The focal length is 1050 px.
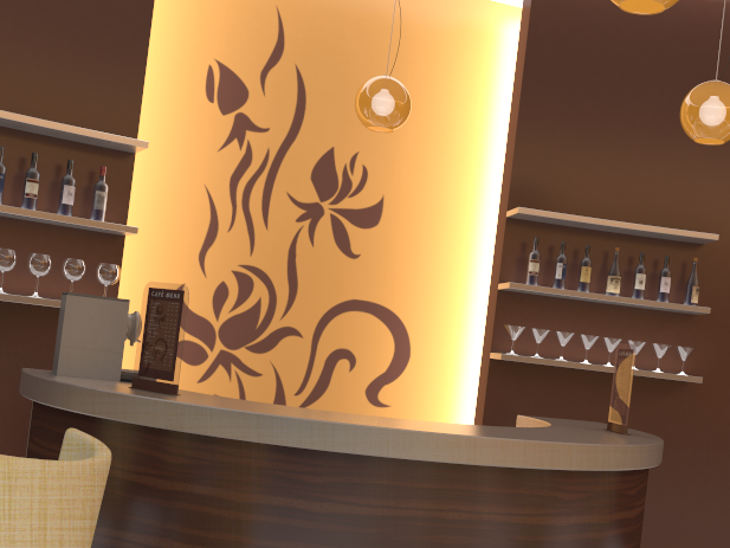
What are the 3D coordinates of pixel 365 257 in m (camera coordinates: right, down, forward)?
(0.00, -0.11, 6.92)

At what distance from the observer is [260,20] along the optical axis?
6.78 metres

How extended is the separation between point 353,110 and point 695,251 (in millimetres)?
2374

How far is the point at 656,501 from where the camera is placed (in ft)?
20.8

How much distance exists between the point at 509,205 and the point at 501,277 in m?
0.44

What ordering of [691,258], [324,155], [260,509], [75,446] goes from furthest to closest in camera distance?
1. [324,155]
2. [691,258]
3. [260,509]
4. [75,446]

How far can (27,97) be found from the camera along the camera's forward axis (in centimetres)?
551

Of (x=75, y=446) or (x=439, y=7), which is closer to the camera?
(x=75, y=446)

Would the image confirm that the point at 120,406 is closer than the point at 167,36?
Yes

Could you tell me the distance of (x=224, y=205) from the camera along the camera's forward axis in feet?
21.9

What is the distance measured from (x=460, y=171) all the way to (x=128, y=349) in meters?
2.47

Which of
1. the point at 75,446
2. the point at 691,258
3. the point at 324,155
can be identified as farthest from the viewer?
the point at 324,155

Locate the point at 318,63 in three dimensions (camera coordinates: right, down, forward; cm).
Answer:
(-29, -135, 687)

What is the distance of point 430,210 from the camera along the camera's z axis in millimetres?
7056

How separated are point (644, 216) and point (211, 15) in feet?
9.72

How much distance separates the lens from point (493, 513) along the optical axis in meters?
3.65

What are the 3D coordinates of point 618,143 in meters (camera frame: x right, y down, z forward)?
(1.58, -0.81, 6.49)

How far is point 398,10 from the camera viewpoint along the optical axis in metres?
7.04

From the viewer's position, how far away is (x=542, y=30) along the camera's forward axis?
647 cm

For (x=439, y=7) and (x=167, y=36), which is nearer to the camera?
(x=167, y=36)

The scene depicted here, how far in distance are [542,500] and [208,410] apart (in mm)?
1238

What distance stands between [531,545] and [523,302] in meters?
2.79

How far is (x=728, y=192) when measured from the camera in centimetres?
647
